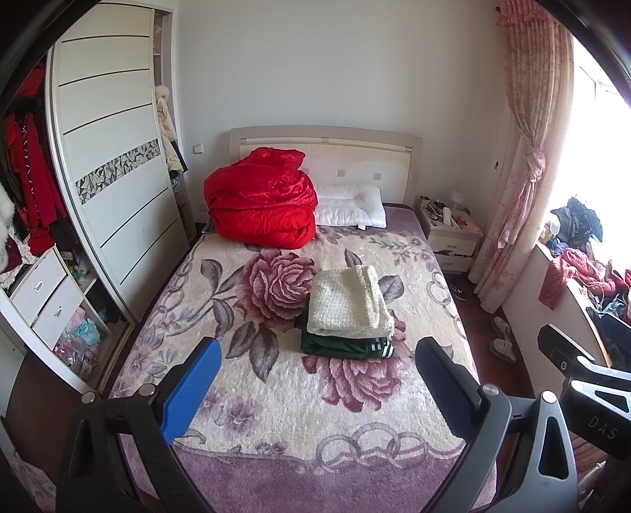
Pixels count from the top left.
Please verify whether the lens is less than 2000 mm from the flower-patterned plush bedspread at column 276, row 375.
Yes.
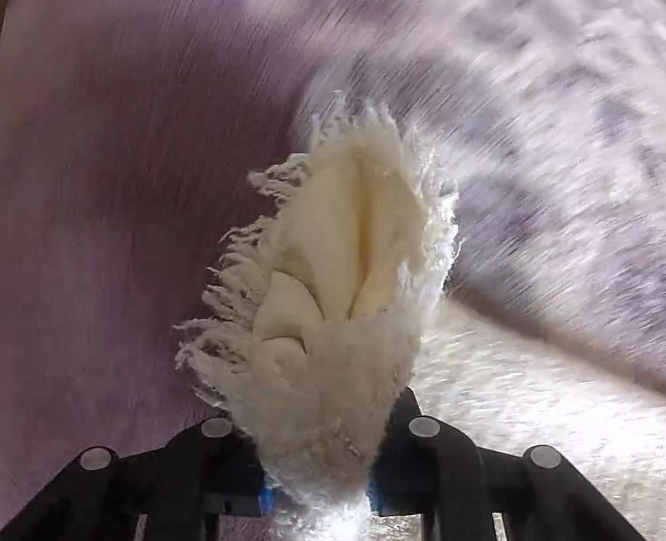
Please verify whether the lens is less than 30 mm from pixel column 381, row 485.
No.
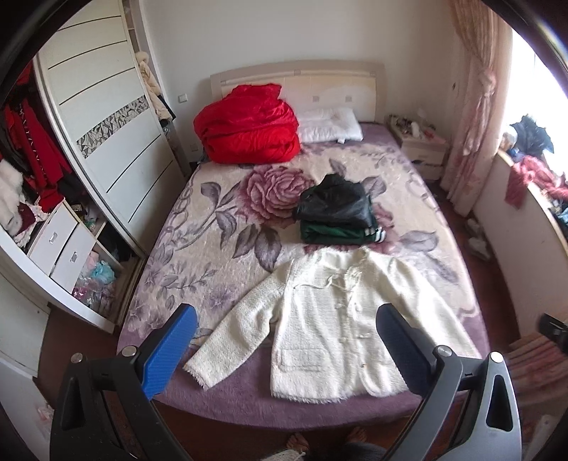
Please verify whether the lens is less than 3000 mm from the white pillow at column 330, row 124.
Yes.
